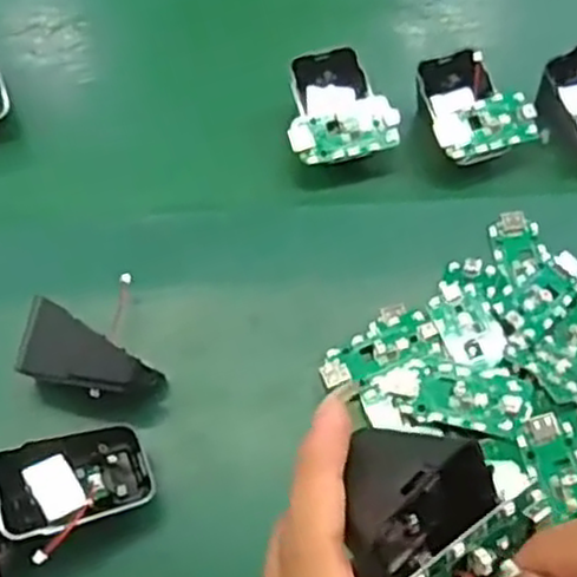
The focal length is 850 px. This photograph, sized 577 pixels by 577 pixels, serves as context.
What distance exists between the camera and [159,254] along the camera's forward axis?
484 millimetres

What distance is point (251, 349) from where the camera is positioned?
1.504ft

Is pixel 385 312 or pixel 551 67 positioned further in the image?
pixel 551 67

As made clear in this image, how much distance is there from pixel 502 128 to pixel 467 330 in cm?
13.5

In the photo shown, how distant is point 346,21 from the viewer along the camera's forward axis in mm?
727

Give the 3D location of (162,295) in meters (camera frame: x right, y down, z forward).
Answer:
(-0.069, 0.005, 0.476)

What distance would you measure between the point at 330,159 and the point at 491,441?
19.1 cm

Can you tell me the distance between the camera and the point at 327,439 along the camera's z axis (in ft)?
0.75

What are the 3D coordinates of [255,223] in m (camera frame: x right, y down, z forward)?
(-0.018, -0.037, 0.500)

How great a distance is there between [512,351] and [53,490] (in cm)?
23.7

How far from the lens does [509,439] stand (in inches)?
16.22

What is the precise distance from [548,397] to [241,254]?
18.7 cm

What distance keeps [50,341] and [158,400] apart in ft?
0.21

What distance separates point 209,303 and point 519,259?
17.9 cm

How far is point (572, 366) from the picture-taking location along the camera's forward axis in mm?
428

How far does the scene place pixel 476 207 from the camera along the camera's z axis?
52.0 centimetres

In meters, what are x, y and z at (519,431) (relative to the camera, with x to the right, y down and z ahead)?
(0.116, 0.072, 0.412)

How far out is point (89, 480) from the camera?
0.41 metres

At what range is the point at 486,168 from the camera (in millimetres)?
527
